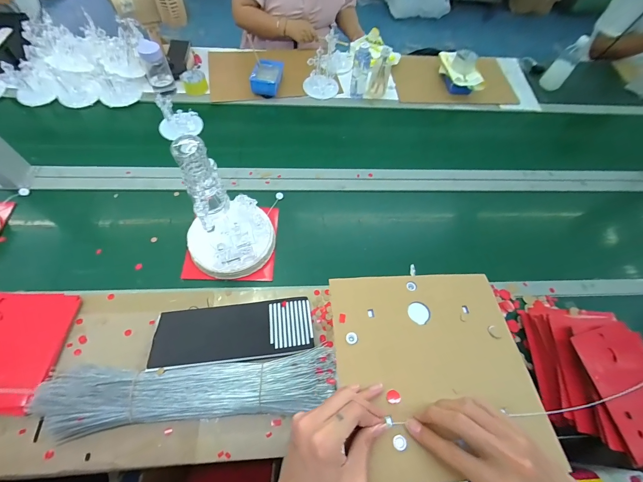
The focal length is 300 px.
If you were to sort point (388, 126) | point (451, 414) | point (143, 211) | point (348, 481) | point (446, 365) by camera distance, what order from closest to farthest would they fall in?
point (348, 481), point (451, 414), point (446, 365), point (143, 211), point (388, 126)

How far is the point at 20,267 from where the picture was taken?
28.04 inches

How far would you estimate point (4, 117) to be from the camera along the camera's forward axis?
3.375 ft

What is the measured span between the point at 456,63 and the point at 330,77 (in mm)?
518

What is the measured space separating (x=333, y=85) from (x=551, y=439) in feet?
3.787

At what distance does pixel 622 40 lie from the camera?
4.796 ft

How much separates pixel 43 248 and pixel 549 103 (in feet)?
6.110

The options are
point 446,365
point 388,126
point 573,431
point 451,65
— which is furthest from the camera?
point 388,126

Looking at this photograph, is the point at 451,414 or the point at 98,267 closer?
the point at 451,414

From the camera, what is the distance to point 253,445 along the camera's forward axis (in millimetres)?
567

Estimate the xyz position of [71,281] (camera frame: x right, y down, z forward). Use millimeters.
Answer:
(-592, 97, 700)

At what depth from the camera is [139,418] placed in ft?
1.816

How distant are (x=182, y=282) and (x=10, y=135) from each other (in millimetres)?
994

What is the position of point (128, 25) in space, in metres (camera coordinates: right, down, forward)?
(-0.698, -0.780, 1.071)

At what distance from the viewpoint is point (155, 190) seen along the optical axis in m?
0.842

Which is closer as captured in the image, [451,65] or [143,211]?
[143,211]

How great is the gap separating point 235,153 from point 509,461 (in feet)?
3.806

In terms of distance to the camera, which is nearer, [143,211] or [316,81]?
[143,211]

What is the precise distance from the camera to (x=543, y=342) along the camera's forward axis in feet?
2.124

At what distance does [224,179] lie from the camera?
868 mm

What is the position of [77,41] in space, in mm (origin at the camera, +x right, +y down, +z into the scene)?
(-830, -679, 1007)

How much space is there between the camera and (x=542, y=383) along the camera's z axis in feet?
2.094

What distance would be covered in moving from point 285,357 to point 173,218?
1.589 feet
